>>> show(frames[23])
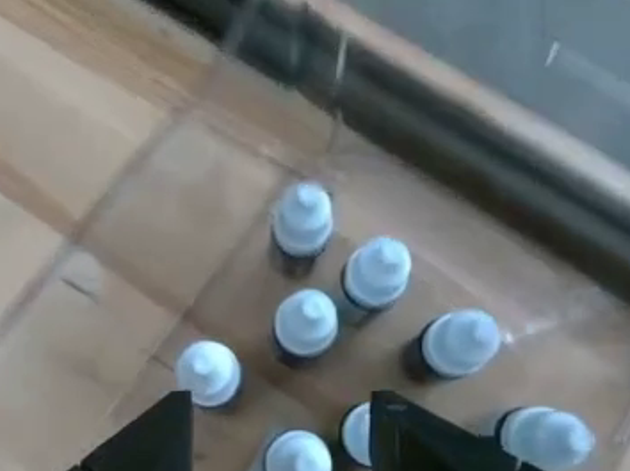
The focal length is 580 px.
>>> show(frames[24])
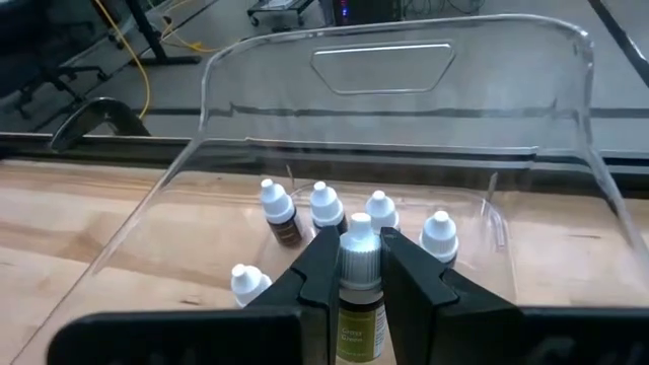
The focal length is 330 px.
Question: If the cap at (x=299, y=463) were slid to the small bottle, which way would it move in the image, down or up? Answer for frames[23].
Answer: Up

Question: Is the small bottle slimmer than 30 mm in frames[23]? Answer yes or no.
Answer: Yes

